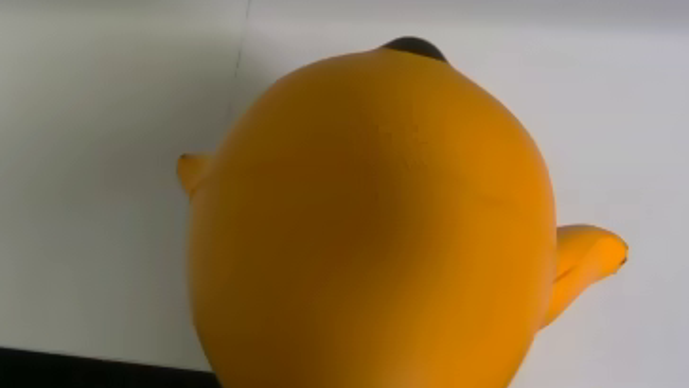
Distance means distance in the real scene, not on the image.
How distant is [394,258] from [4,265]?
190 mm

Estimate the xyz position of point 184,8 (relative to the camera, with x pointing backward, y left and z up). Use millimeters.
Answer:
(-246, 65, 75)

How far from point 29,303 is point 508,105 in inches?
7.17

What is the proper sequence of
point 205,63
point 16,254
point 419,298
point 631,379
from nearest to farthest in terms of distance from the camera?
point 419,298 → point 631,379 → point 16,254 → point 205,63

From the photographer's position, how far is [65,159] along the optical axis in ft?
0.740

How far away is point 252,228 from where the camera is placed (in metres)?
0.078

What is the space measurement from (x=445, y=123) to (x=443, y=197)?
11 millimetres

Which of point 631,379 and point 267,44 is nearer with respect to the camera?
point 631,379

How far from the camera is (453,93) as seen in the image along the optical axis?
8.6 centimetres

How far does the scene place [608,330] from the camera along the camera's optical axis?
0.194 meters

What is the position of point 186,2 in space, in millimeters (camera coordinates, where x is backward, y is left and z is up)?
(-247, 64, 78)

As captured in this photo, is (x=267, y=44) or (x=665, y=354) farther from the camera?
(x=267, y=44)

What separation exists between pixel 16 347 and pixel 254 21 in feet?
0.481

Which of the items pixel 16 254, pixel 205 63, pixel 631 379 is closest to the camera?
pixel 631 379

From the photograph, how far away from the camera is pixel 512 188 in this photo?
0.082m

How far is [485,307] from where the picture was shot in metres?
0.073

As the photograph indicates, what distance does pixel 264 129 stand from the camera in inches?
3.37

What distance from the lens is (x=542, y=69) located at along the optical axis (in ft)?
0.745

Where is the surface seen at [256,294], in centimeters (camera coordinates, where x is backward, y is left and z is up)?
(-7.5, 1.1, -1.2)

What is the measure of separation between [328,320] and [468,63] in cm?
17.8

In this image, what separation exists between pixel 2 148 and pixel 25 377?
5.06 inches

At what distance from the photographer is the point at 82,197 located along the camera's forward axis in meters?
0.220

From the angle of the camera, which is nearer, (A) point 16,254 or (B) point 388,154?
(B) point 388,154
